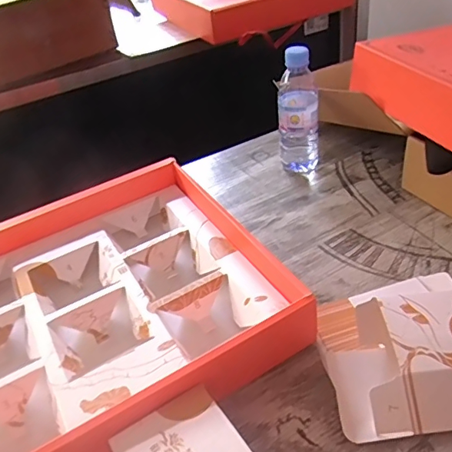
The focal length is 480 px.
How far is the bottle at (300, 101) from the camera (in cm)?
71.0
